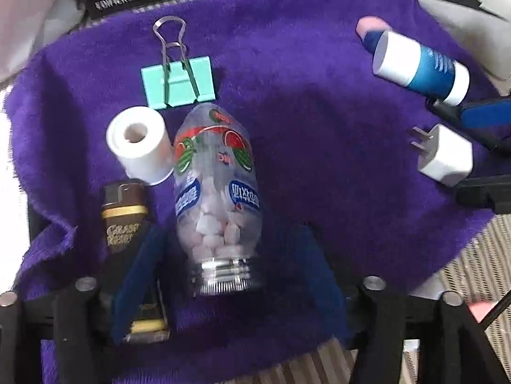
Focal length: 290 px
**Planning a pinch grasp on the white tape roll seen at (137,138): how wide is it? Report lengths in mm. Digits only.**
26

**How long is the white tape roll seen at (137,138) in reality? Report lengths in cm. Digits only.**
4.0

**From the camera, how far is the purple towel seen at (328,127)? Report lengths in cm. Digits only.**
16.8

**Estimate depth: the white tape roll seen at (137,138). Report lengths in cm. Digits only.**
13.5

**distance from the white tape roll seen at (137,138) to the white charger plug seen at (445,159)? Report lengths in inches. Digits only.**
6.7

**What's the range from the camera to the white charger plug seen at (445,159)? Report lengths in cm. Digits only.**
13.3

